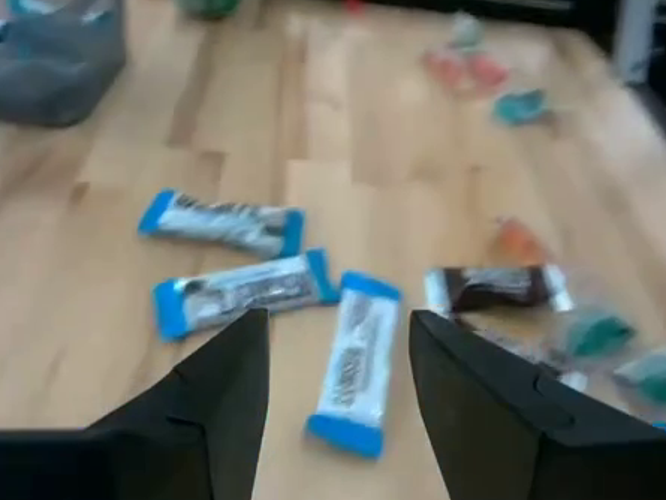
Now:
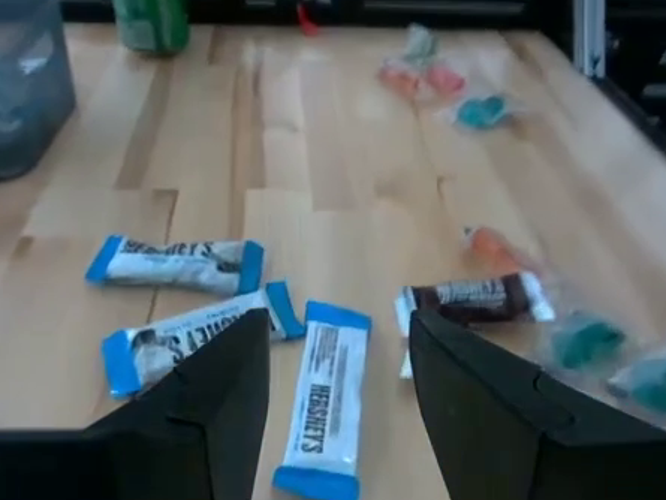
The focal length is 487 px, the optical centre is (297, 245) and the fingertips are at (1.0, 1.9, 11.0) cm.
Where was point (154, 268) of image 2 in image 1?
[203, 225]
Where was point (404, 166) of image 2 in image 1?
[440, 153]
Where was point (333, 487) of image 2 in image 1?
[360, 437]
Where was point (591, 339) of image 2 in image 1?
[604, 331]
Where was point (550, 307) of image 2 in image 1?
[568, 299]
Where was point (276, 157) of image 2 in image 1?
[318, 131]
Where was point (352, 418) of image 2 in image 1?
[380, 380]
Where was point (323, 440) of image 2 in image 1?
[354, 395]
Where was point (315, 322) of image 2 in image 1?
[350, 290]
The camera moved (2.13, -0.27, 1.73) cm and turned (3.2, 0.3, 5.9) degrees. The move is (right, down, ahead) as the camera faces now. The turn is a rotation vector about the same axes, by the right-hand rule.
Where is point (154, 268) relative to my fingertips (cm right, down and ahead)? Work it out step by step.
Same point in image 1: (203, 225)
Lens distortion: small
Corrected for the turn = (203, 225) rotated by (-3.2, -0.3, -5.9) degrees = (200, 262)
Disparity in x = 200 − 154 = 46 px
Pixels from centre = 200 − 297 = -97 px
Depth = (focal length × move right − pixels from centre × move ahead) ÷ disparity = (487 × 2.13 − (-97) × 1.73) ÷ 46 = (1037.31 − (-167.81)) ÷ 46 = 1205.12 ÷ 46 = 26.2 cm
Right of the camera = (x − centre x) × depth ÷ focal length = (154 − 297) × 26.2 ÷ 487 = -7.7 cm
Down from the camera = (y − centre y) × depth ÷ focal length = (268 − 245) × 26.2 ÷ 487 = 1.2 cm
Offset = (right, down, depth) − fingertips = (-7.7, 1.2, 26.2) − (1.0, 1.9, 11.0) = (-8.7, -0.7, 15.2) cm
Would the fingertips close on that exact spot? no
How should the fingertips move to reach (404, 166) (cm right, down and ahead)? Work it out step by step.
Same point in image 1: (440, 153)
Lens distortion: small
Corrected for the turn = (440, 153) rotated by (-3.2, -0.3, -5.9) degrees = (427, 167)
Disparity in x = 427 − 404 = 23 px
Pixels from centre = 427 − 297 = 130 px
Depth = (focal length × move right − pixels from centre × move ahead) ÷ disparity = (487 × 2.13 − 130 × 1.73) ÷ 23 = (1037.31 − 224.9) ÷ 23 = 812.41 ÷ 23 = 35.3 cm
Right of the camera = (x − centre x) × depth ÷ focal length = (404 − 297) × 35.3 ÷ 487 = 7.8 cm
Down from the camera = (y − centre y) × depth ÷ focal length = (166 − 245) × 35.3 ÷ 487 = -5.7 cm
Offset = (right, down, depth) − fingertips = (7.8, -5.7, 35.3) − (1.0, 1.9, 11.0) = (6.8, -7.6, 24.3) cm
Would the fingertips close on that exact spot? no
